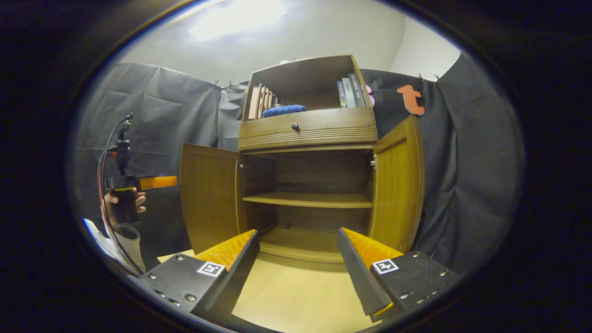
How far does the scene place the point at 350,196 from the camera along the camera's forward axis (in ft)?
2.134

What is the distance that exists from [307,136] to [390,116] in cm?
65.7

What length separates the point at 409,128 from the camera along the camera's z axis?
0.174m

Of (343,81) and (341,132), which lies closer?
(341,132)

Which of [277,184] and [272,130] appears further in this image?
[277,184]

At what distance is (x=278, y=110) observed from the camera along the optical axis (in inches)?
22.38

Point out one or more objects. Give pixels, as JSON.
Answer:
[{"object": "empty shelf", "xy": [310, 200]}]

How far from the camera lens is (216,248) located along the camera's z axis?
99mm

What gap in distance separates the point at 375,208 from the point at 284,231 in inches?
23.91

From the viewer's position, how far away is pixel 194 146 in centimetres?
39.7

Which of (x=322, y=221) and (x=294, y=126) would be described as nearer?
(x=294, y=126)

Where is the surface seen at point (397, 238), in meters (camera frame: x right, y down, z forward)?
(0.193, 0.149, 0.208)

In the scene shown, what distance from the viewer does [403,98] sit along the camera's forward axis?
0.706m

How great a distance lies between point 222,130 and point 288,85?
58.4cm

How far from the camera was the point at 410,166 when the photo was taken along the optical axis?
19.0 centimetres

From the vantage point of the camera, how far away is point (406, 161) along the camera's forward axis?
20.2 cm

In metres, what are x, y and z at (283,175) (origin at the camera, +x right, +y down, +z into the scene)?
(-0.081, 0.039, 0.899)

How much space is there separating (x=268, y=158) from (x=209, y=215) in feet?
1.569
